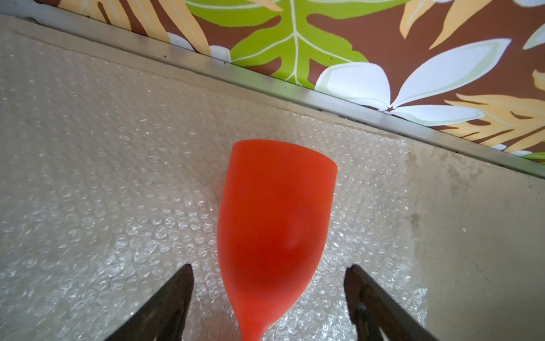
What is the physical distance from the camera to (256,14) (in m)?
0.176

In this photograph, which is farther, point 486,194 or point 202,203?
point 486,194

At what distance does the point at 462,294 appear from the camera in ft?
0.723

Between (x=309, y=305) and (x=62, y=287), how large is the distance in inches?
7.62

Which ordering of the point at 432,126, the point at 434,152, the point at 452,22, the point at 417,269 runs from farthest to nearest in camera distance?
the point at 432,126, the point at 434,152, the point at 417,269, the point at 452,22

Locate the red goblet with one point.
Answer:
[274,224]

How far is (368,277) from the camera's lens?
0.084m

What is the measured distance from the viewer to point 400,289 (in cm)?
20.2

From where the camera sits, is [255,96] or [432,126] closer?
[255,96]

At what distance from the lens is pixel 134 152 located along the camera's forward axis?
166mm

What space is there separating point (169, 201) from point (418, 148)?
0.973 ft

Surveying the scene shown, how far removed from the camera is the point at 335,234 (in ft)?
0.643

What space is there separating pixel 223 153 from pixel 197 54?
120mm

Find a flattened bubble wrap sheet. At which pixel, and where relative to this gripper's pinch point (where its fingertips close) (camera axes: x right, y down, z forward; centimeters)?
(118,192), offset (-12.6, -3.2, 6.2)

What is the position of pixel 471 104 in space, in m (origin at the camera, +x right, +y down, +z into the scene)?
(0.252, -0.075, 0.240)

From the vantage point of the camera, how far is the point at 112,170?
6.28 inches

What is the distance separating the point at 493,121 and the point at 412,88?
14.3 cm

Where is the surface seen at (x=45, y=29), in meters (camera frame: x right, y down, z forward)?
(-0.200, -0.115, 0.169)

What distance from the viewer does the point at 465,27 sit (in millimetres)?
159
